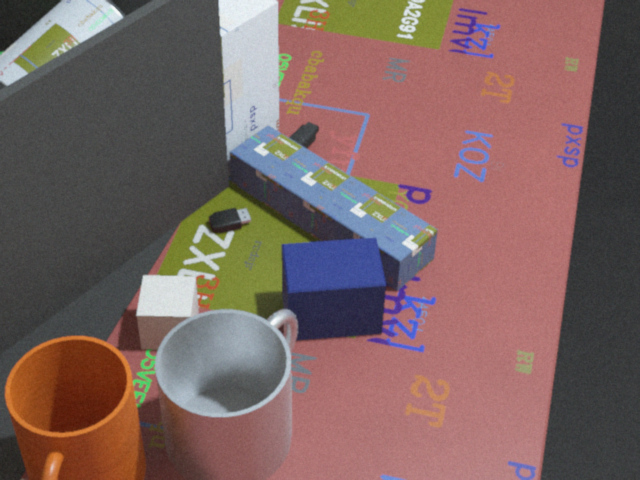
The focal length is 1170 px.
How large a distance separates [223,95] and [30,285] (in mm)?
219

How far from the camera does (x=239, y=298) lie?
94.4cm

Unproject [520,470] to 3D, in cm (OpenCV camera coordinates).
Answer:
(14.3, 16.4, 83.6)

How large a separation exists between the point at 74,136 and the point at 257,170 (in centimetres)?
20.0

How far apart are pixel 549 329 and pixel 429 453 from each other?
15.6cm

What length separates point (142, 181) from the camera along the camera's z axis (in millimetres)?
930

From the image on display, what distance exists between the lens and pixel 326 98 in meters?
1.121

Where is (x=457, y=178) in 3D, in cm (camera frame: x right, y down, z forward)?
(12.3, -5.5, 104.6)

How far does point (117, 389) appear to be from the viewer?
80.9cm

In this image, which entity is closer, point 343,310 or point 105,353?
point 105,353

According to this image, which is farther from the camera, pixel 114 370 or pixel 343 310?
pixel 343 310

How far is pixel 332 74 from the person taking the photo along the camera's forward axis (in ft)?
3.762

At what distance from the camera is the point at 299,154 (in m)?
1.010

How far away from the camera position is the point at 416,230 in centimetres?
94.8

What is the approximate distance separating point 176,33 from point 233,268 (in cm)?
20.4

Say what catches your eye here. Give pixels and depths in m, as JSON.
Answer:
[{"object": "block", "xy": [334, 287], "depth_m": 0.874}, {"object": "box", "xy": [331, 202], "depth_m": 0.969}]

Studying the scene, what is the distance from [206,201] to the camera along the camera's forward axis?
1.016m

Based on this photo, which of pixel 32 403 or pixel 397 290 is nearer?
pixel 32 403
